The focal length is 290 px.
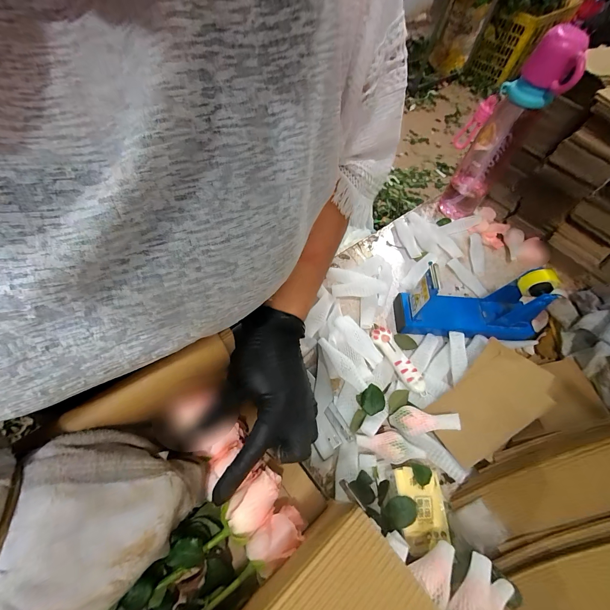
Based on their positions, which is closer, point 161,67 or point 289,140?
point 161,67

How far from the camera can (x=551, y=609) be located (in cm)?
27.4

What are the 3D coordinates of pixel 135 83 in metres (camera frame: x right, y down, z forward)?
(-0.063, -0.082, 0.108)

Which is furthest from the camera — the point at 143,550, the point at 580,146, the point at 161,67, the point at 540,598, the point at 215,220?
the point at 580,146

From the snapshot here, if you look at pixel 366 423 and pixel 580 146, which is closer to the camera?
pixel 366 423

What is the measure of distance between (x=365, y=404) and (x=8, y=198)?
369 mm

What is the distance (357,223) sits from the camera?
322 mm

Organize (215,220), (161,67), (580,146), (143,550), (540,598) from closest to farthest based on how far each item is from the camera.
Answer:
(161,67), (215,220), (143,550), (540,598), (580,146)

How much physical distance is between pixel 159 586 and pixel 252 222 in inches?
10.17

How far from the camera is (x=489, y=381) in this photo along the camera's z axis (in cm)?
39.1

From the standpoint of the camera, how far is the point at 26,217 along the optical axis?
107mm

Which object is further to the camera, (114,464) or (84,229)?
(114,464)

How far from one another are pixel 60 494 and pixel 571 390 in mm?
539

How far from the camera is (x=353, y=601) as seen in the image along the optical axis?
159 mm

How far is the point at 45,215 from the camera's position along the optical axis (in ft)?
0.361

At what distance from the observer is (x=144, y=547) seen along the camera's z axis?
166 mm

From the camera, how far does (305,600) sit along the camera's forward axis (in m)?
0.168

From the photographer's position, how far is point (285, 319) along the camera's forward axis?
26.2 centimetres

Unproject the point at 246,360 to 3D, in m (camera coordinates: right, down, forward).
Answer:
(-0.050, 0.048, 0.250)

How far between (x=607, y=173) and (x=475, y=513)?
0.477 meters

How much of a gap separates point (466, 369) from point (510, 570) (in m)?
0.215

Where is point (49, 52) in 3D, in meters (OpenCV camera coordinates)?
(-0.099, -0.098, 0.112)

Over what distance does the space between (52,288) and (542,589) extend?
46.0 centimetres
